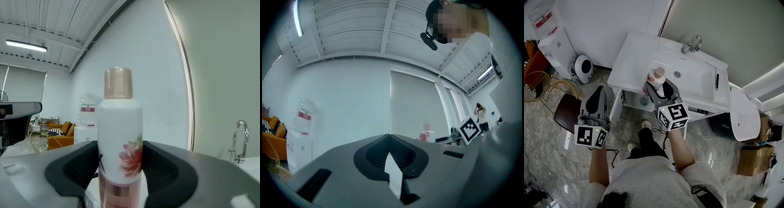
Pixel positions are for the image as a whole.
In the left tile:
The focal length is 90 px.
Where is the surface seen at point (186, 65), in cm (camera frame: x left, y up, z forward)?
(-48.1, 31.0, 68.2)

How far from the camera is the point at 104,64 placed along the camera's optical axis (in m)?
1.38

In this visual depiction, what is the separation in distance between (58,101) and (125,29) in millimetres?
3702

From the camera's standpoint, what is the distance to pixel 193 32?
61.4 centimetres

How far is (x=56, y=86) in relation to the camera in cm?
313.1

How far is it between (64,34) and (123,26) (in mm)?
1706

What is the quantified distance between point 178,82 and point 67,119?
13.328 feet

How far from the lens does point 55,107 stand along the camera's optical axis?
3.07 meters

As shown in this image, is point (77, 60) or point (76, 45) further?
point (77, 60)

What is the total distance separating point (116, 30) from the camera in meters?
1.22

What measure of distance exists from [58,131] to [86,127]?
1.99m

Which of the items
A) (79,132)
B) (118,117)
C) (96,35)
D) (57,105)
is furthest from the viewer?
(57,105)

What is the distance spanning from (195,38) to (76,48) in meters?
2.62

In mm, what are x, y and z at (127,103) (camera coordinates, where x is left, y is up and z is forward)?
(2, 0, 85)

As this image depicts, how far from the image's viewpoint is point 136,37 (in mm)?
900

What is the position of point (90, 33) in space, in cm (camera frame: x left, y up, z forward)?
(94.2, 170.0, 173.6)

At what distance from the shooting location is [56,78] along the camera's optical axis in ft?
10.22

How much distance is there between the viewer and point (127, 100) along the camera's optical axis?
0.09 meters

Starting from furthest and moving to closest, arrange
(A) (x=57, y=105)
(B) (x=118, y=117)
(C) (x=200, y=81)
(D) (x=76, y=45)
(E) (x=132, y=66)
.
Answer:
(A) (x=57, y=105) → (D) (x=76, y=45) → (E) (x=132, y=66) → (C) (x=200, y=81) → (B) (x=118, y=117)

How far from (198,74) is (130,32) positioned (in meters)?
0.93

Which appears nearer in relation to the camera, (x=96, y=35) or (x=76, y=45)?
(x=96, y=35)

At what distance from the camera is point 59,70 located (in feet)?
10.47

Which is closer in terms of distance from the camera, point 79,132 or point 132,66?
point 132,66
